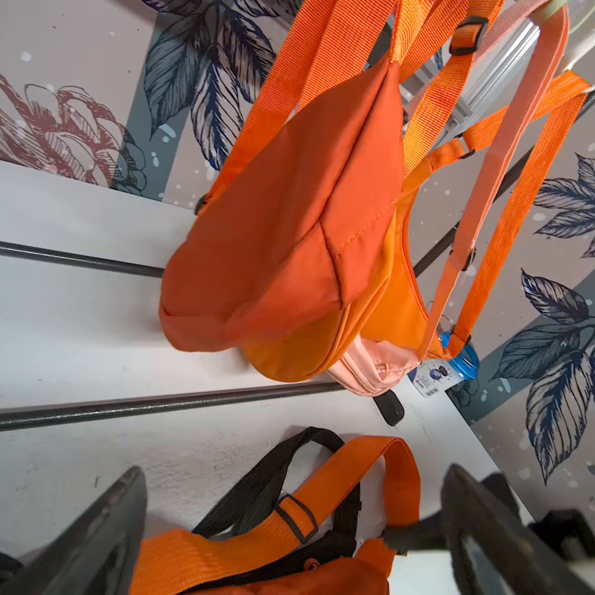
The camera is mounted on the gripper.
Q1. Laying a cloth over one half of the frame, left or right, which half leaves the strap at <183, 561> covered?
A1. left

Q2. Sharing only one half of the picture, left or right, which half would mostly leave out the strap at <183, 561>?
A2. right

